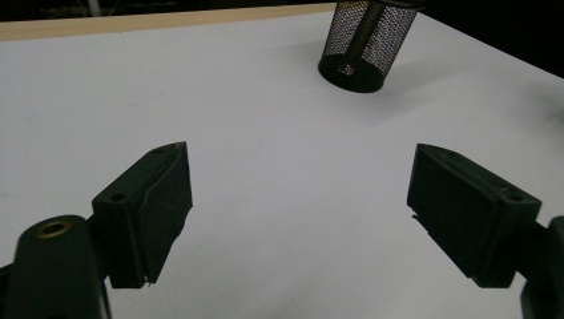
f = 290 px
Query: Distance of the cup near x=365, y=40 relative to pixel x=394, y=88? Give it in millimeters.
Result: 90
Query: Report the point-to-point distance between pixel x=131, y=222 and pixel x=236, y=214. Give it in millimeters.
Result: 126
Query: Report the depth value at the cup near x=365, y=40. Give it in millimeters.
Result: 292
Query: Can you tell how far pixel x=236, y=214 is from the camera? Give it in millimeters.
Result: 191
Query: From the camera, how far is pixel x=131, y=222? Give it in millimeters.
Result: 67
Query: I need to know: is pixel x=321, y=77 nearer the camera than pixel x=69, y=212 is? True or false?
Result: False.
